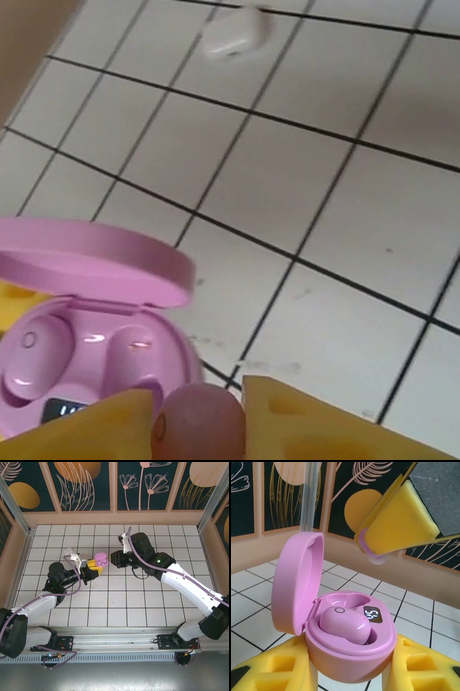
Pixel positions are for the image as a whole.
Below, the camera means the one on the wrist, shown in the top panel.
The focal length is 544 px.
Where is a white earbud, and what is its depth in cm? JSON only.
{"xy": [234, 33], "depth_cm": 48.7}
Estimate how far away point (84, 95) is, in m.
0.590
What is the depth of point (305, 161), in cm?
42.3
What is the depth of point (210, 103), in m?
0.494
